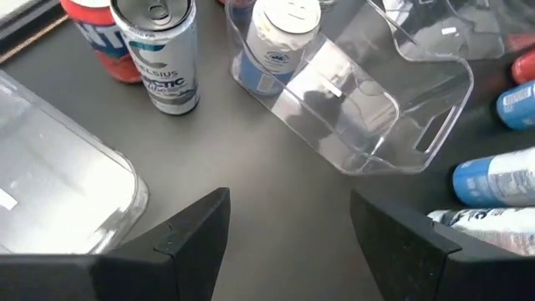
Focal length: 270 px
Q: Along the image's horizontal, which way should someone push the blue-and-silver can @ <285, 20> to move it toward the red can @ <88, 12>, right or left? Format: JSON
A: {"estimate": "left"}
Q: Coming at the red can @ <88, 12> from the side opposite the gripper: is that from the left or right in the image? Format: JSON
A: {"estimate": "left"}
